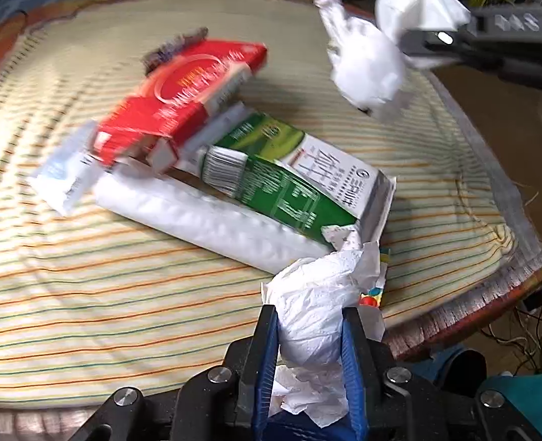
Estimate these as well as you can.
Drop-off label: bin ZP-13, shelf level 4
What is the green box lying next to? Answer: The green box is lying next to a long white roll or tube.
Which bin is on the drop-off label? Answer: Bin ZP-13
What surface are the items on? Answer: They are on a table covered with a striped cloth.
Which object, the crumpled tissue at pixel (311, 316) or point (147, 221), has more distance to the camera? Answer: point (147, 221)
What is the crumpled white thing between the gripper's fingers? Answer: A crumpled tissue or piece of thin paper.
